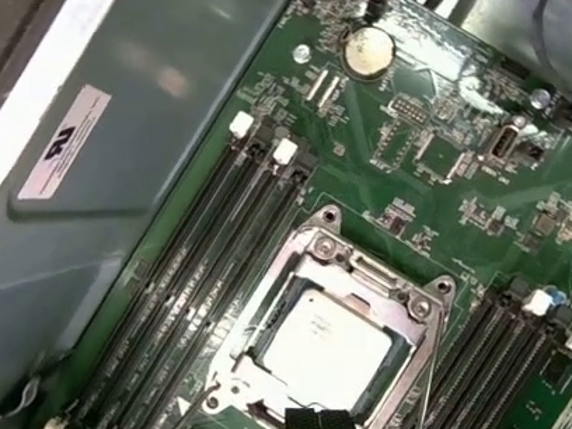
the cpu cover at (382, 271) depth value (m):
0.231
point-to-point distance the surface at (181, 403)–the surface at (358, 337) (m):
0.081
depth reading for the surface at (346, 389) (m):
0.229
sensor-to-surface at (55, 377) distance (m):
0.240
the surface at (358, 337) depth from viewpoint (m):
0.228
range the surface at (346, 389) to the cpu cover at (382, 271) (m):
0.050
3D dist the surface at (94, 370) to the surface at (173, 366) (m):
0.034
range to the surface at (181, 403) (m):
0.240
